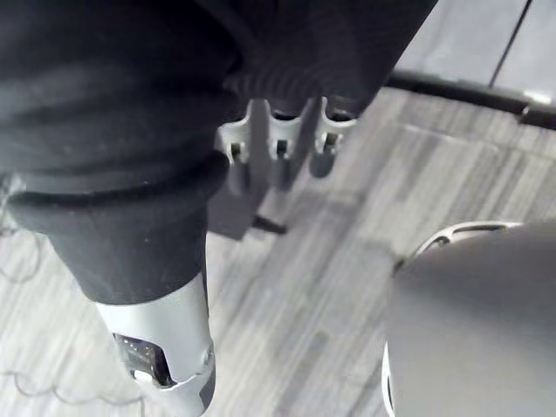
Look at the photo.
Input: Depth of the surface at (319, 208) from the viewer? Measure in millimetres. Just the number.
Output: 655
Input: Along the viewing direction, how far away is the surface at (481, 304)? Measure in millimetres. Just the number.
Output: 138
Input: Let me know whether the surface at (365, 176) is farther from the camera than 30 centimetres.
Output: yes
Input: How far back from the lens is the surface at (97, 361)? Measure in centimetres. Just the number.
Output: 80.6
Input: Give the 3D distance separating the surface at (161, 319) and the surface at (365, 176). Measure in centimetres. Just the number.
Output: 62.5
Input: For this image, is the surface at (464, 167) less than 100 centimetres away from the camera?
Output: yes
